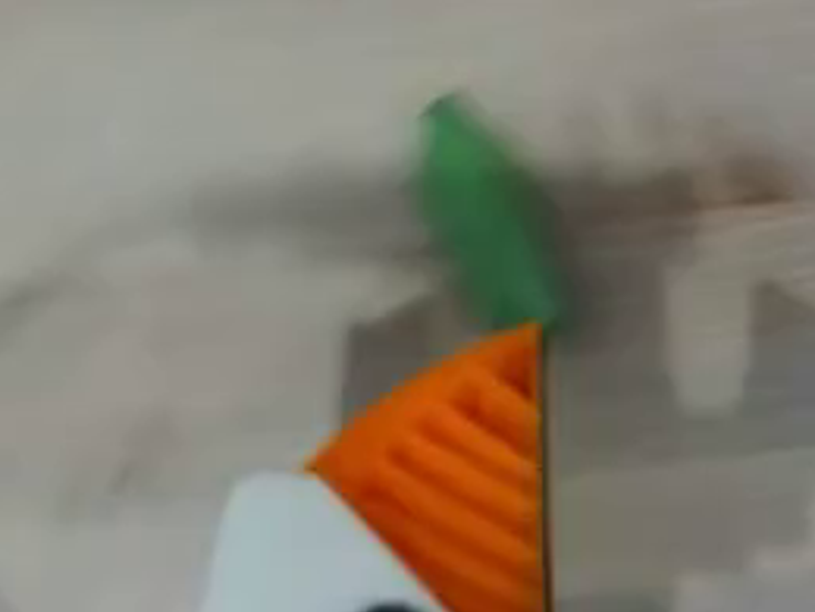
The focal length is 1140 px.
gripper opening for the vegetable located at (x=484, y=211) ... 4 centimeters.
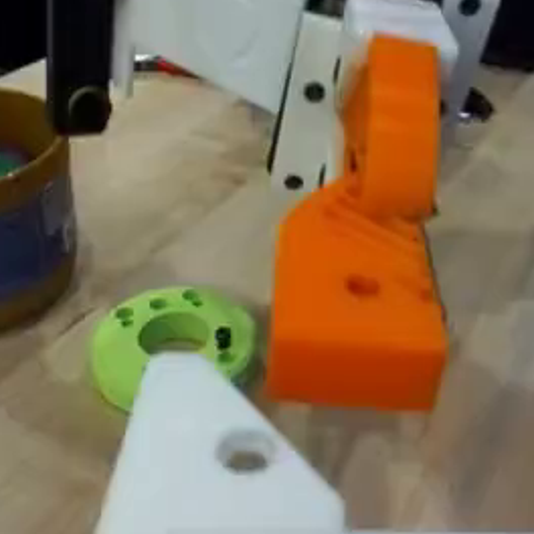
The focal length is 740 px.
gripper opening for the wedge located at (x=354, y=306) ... 4 centimeters.
